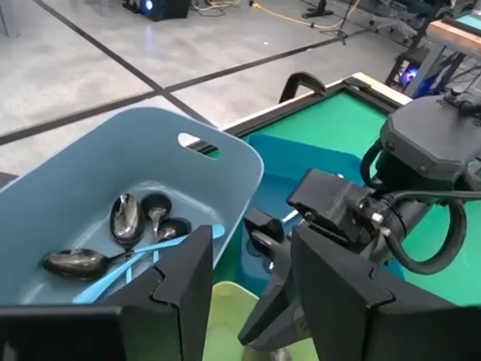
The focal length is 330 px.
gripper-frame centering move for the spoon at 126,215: Left by 126 millimeters, then down by 113 millimeters
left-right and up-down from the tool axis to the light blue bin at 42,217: Left by 186 millimeters, then down by 82 millimeters
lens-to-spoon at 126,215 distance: 389 millimeters
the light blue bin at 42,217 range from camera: 313 millimeters
